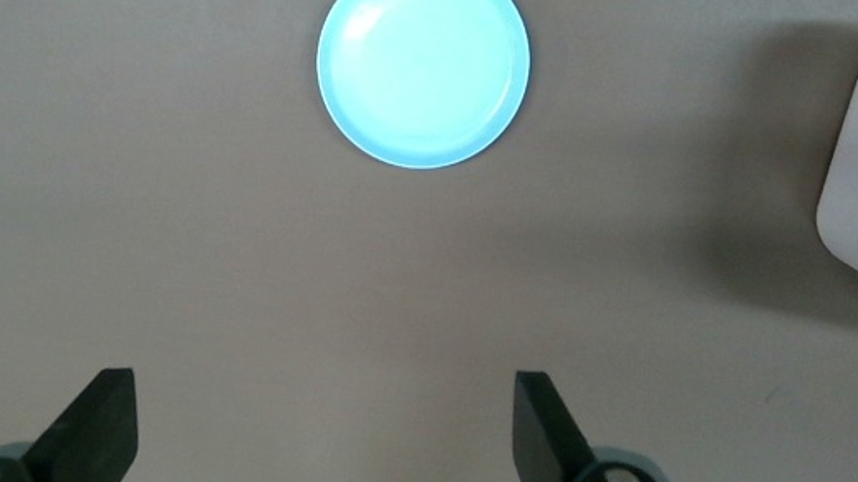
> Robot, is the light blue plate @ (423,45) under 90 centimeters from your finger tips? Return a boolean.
true
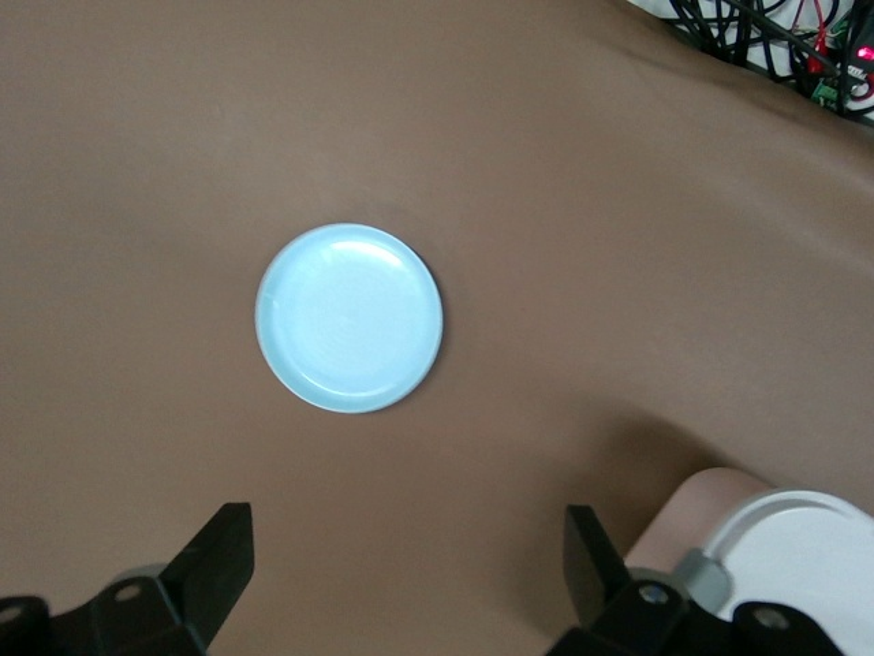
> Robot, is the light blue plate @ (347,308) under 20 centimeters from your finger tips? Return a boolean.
false
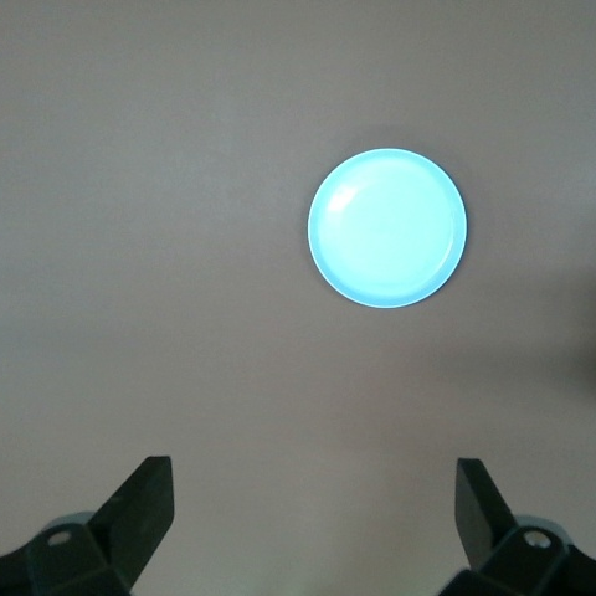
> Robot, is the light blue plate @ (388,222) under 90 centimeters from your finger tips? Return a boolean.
true
